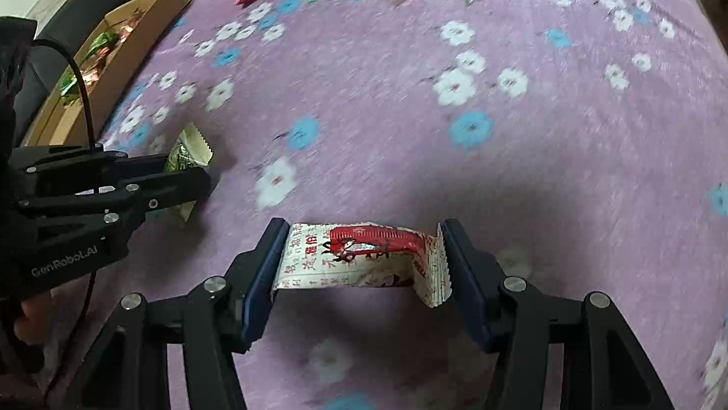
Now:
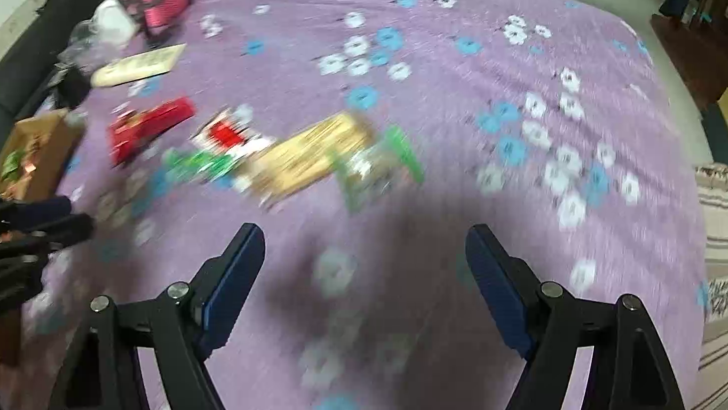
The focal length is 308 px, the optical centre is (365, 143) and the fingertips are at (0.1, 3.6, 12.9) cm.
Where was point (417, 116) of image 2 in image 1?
out of view
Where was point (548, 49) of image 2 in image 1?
out of view
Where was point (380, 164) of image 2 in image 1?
out of view
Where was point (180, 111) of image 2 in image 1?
out of view
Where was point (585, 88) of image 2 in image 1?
out of view
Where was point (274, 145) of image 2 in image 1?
out of view
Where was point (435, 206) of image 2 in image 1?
[525, 7]
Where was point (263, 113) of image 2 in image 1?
out of view
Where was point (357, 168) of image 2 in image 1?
out of view
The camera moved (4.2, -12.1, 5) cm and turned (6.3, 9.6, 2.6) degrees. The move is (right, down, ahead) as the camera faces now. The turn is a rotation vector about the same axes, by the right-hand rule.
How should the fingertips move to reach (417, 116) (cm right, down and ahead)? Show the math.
Match in image 1: out of view, so can't triangulate
Depth by eye ≈ 21.1 cm
Right of the camera = (x - centre x) · depth / focal length = (417 - 365) · 21.1 / 308 = 3.6 cm
Down from the camera = (y - centre y) · depth / focal length = (116 - 143) · 21.1 / 308 = -1.8 cm
From the fingertips = (right, down, depth) - fingertips = (3.6, -1.8, 21.1) - (0.1, 3.6, 12.9) = (3.5, -5.4, 8.2) cm
Between the fingers? no
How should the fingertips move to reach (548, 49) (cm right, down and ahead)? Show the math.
Match in image 1: out of view, so can't triangulate
Depth by eye ≈ 23.5 cm
Right of the camera ≈ 16.9 cm
Down from the camera ≈ -8.6 cm
From the fingertips = (right, down, depth) - fingertips = (16.9, -8.6, 23.5) - (0.1, 3.6, 12.9) = (16.8, -12.2, 10.6) cm
Between the fingers? no
